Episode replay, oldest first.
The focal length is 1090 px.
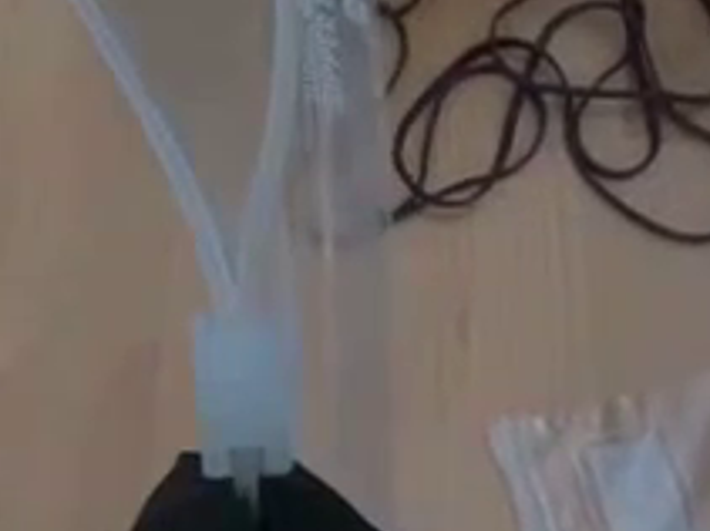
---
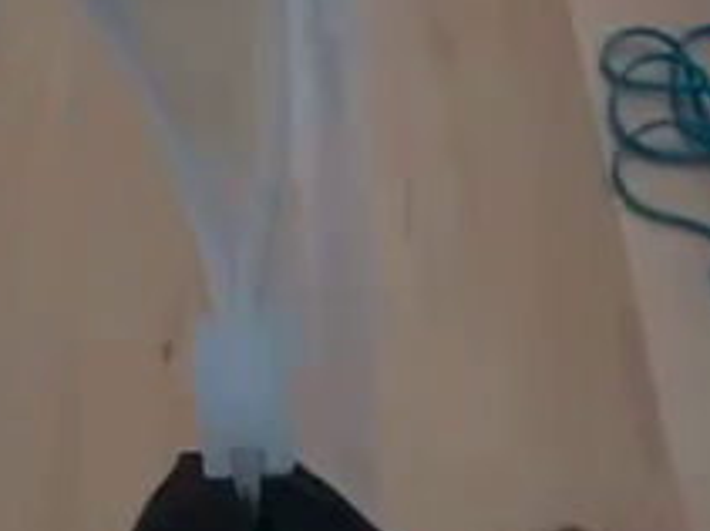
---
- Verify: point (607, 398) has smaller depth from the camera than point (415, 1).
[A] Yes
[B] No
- [A] Yes
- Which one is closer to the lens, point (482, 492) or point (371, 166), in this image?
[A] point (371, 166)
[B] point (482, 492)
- [B] point (482, 492)
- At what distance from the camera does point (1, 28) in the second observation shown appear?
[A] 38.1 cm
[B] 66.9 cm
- [A] 38.1 cm
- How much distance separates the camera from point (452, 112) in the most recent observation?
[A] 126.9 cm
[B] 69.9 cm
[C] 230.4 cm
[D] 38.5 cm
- [D] 38.5 cm
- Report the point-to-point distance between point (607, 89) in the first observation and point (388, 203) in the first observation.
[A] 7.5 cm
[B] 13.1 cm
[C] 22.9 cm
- [A] 7.5 cm
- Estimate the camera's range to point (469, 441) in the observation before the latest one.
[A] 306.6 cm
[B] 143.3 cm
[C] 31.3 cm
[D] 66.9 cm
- [C] 31.3 cm
